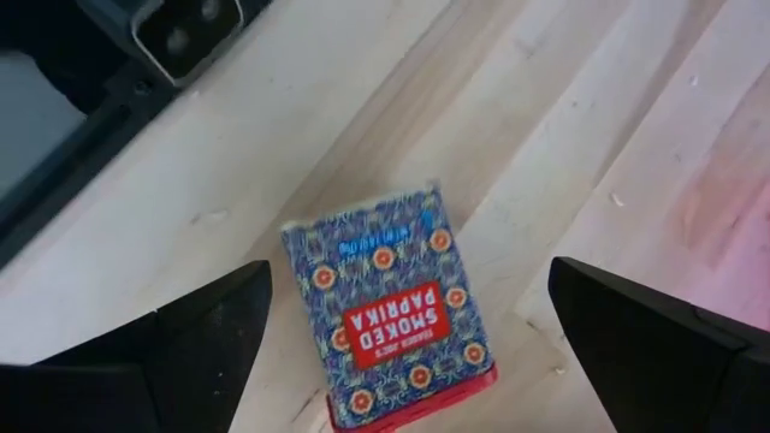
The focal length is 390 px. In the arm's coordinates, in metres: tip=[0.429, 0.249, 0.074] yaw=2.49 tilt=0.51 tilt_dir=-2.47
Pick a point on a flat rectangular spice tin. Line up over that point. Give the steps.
Flat rectangular spice tin: pixel (391, 314)
Where the gripper would land: (399, 279)
Offset right in the image ≈ -0.003 m
Offset up in the image ≈ -0.012 m
Image right, in the arm's axes = (cos(yaw), sin(yaw)) = (cos(2.49), sin(2.49)) = (-0.795, 0.606)
Image up, in the arm's axes = (-sin(yaw), cos(yaw)) = (-0.606, -0.795)
Move = offset right · image right + offset up · image up = -0.003 · (-0.795, 0.606) + (-0.012) · (-0.606, -0.795) = (0.010, 0.008) m
Target = tip + move = (0.429, 0.249) + (0.010, 0.008) = (0.439, 0.257) m
Distance to move = √(0.010² + 0.008²) = 0.013 m
Lined up already (within 0.02 m)? 0.013 < 0.02, so yes
